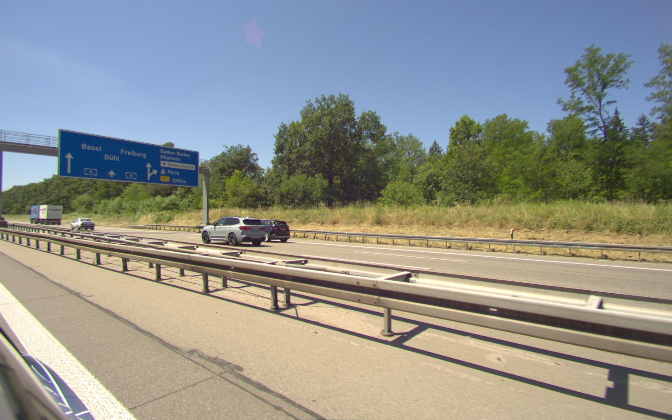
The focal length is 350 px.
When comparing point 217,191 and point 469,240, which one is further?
point 217,191

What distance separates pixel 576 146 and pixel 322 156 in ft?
109

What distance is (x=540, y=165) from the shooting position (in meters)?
31.8

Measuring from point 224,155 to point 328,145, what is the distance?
136 feet

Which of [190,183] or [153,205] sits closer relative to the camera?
[190,183]

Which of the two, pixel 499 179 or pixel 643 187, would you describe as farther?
pixel 499 179

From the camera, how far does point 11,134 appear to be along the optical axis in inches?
1230

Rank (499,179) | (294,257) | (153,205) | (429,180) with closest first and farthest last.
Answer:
(294,257) → (499,179) → (429,180) → (153,205)

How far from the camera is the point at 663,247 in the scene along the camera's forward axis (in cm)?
1550

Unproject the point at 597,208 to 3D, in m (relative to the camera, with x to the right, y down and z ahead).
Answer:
(15.66, -0.02, 20.50)

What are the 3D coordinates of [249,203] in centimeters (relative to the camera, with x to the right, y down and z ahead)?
(-1393, -96, 5939)

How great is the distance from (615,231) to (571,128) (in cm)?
2925

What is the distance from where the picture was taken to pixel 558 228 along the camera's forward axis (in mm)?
20862

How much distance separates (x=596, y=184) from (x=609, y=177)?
1317mm

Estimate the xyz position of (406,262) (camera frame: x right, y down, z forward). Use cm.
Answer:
(292, 199, 1339)

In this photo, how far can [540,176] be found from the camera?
106 ft

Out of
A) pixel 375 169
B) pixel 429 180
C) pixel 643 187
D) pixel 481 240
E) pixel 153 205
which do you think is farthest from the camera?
pixel 153 205

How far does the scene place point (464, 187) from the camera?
33.4 metres

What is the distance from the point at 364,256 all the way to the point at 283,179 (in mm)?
27532

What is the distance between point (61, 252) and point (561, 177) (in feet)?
126

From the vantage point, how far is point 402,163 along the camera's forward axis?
2044 inches

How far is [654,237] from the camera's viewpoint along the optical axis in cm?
1787

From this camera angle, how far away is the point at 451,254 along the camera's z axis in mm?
18425
